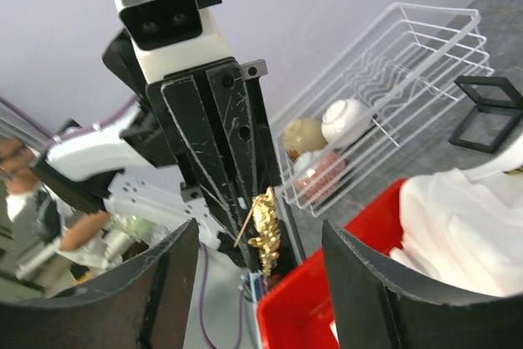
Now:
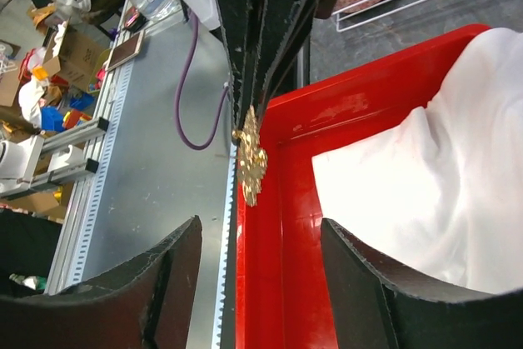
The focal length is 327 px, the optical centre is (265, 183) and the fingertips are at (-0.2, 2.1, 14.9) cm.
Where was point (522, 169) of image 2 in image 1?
[484, 264]
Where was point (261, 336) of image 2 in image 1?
out of view
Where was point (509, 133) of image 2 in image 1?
[460, 243]
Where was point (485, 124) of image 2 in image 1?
[443, 242]
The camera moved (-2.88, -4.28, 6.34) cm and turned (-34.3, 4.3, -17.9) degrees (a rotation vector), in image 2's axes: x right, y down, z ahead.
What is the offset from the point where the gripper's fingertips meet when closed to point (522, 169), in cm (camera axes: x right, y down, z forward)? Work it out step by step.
In image 1: (484, 264)
Lens distortion: small
Corrected for the turn = (484, 264) rotated by (34.3, -4.3, 17.9) degrees = (443, 124)
Disparity in x = 443 - 522 = -79 px
Pixels from centre = 443 - 265 = 178 px
Depth = (focal length · move right - pixels from centre · move ahead) / disparity = (327 · (-2.88) - 178 · 6.34) / (-79) = (-941.76 - 1128.52) / (-79) = -2070.28 / (-79) = 26.2 cm
Right of the camera ≈ 20.9 cm
Down from the camera ≈ -1.1 cm
From the fingertips = (right, down, depth) - fingertips = (20.9, -1.1, 26.2) - (-0.2, 2.1, 14.9) = (21.1, -3.2, 11.3) cm
Between the fingers? no
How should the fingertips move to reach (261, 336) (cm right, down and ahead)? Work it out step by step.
In image 1: out of view, so can't triangulate
Depth by eye ≈ 34.7 cm
Right of the camera ≈ -0.4 cm
Down from the camera ≈ 16.5 cm
From the fingertips = (right, down, depth) - fingertips = (-0.4, 16.5, 34.7) - (-0.2, 2.1, 14.9) = (-0.2, 14.4, 19.8) cm
Between the fingers? no
